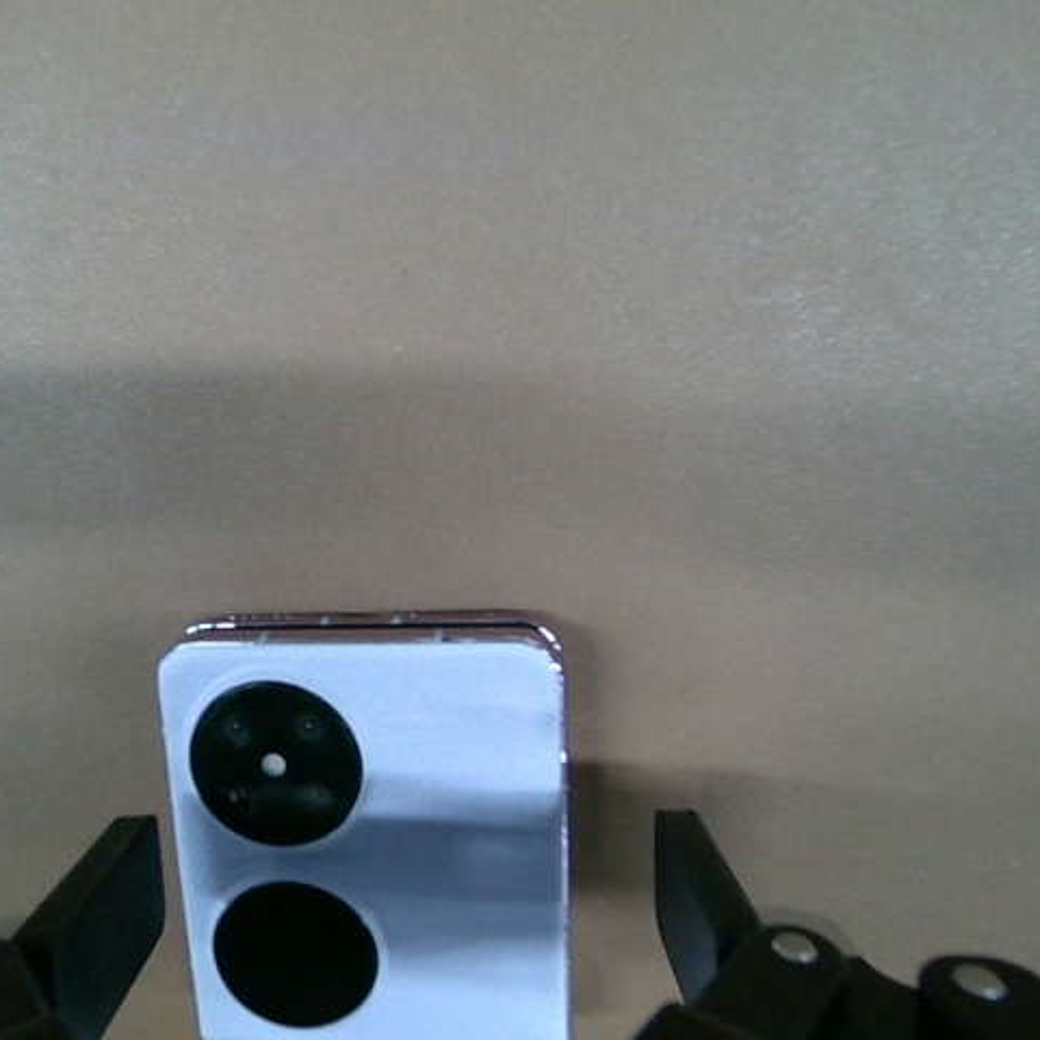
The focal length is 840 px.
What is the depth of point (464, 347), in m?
0.149
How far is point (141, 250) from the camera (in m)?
0.151
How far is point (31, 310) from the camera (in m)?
0.155
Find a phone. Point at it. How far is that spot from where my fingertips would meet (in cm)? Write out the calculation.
Where the fingertips would meet: at (409, 828), depth ≈ 16.4 cm
Phone: at (365, 763), depth ≈ 14.6 cm
Ahead = object depth − fingertip depth = 14.6 − 16.4 = -1.8 cm
Right of the fingertips ≈ -0.7 cm
Down from the fingertips ≈ -1.8 cm
Total distance = √(ahead² + right² + down²) = √((-1.8)² + (-0.7)² + (-1.8)²) = 2.6 cm
